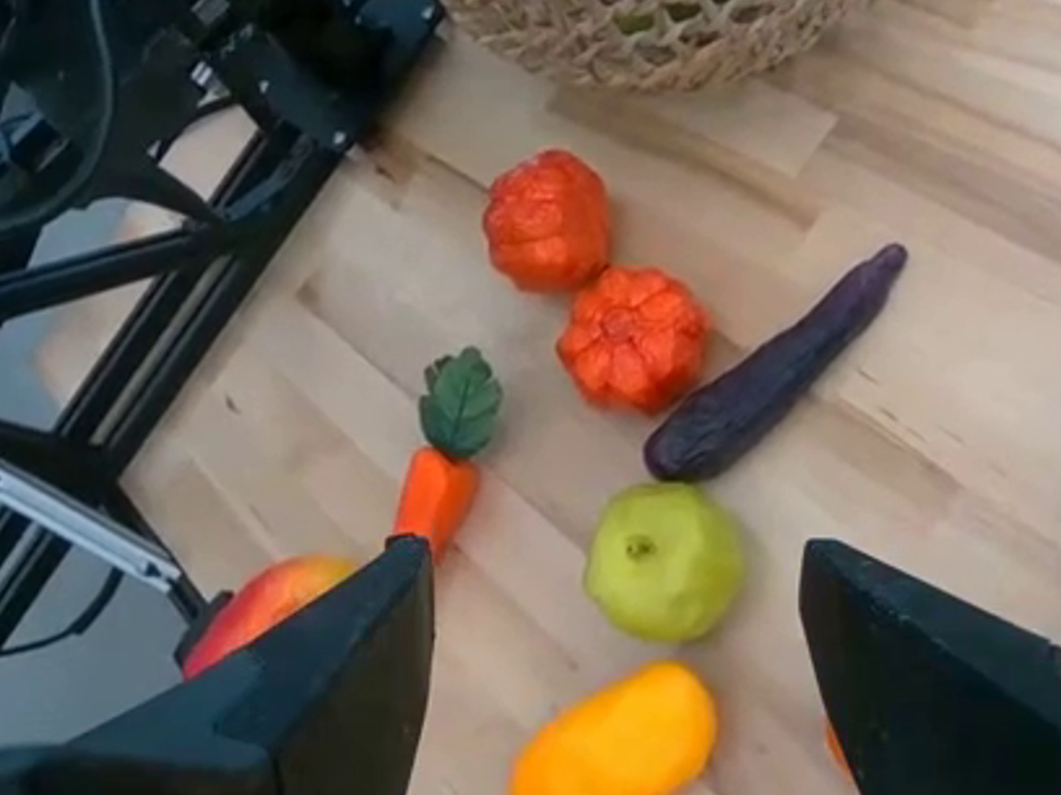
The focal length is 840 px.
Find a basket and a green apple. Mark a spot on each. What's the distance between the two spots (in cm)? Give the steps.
Basket: pixel (604, 19), depth ≈ 38.9 cm
Green apple: pixel (664, 567), depth ≈ 37.6 cm
Offset across the image ≈ 25.4 cm
Depth offset = 38.9 − 37.6 = 1.3 cm
Total distance = √(offset across the image² + depth offset²) = √(25.4² + 1.3²) = 25.4 cm
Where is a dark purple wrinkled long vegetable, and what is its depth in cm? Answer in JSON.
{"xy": [726, 416], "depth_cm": 41.5}
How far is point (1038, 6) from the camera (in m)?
0.428
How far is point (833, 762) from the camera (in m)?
0.380
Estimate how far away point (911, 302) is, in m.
0.418
